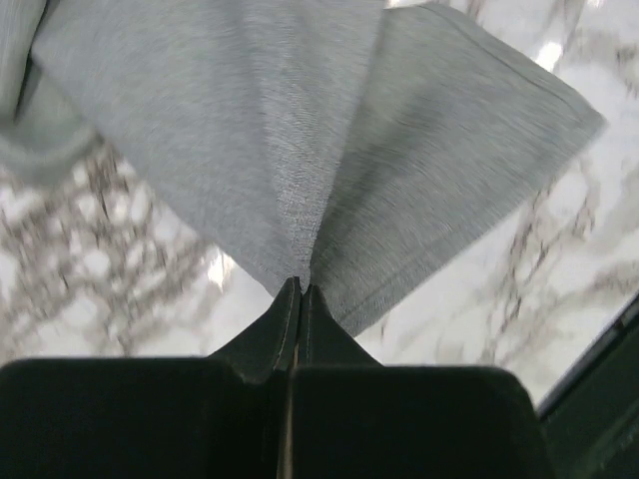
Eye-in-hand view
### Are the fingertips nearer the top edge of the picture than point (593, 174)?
No.

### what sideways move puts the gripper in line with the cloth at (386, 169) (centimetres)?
4.9 cm to the right or so.

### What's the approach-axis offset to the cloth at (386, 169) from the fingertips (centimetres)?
Something like 12.1 cm.

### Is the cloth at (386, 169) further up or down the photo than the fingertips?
In the photo, the cloth at (386, 169) appears further up.

